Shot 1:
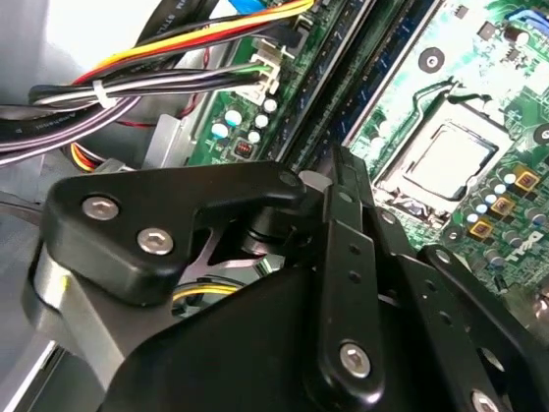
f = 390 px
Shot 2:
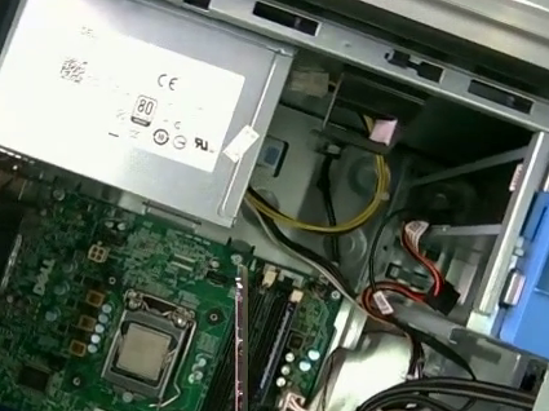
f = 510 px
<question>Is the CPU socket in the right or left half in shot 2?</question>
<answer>left</answer>
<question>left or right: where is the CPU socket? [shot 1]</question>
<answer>right</answer>
